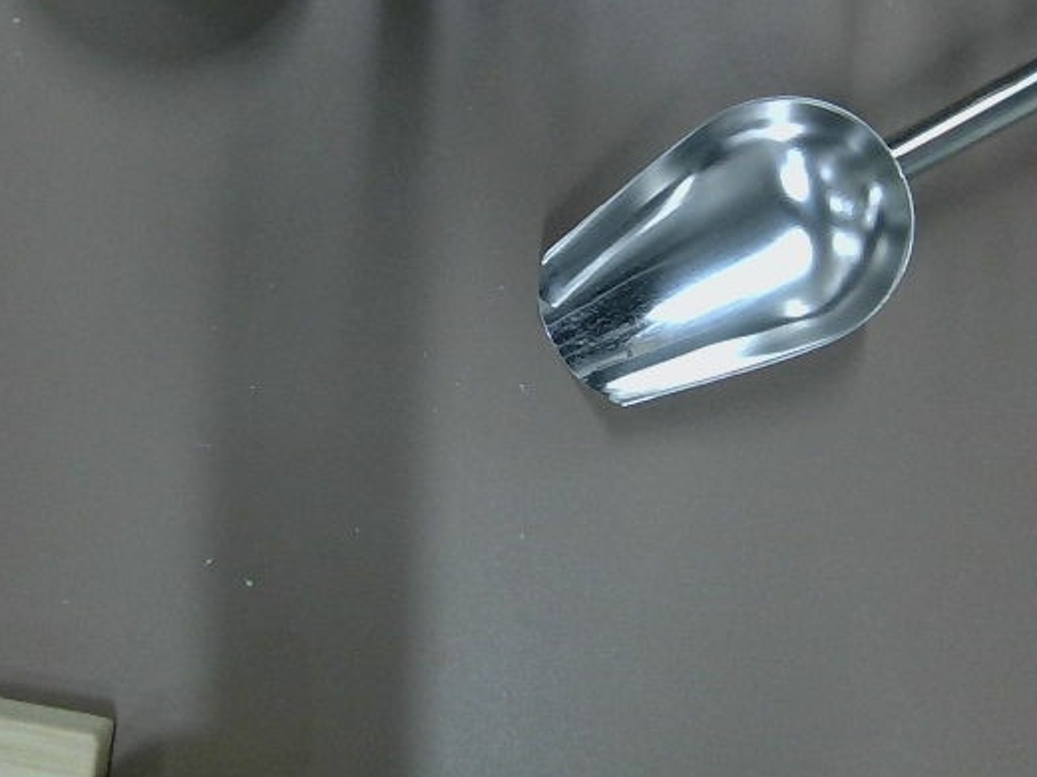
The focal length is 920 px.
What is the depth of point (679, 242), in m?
0.363
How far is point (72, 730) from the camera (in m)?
0.375
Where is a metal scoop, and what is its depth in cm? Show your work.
Pixel: (757, 242)
Opposite edges: (796, 98), (893, 290)
Size in pixels = sqrt((893 - 796)^2 + (290 - 98)^2) = 215 px
Real size ≈ 8.0 cm
Distance from the camera = focal length * real size / size in pixels = 920 * 8.0 / 215 = 34.2 cm
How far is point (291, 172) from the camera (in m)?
0.388
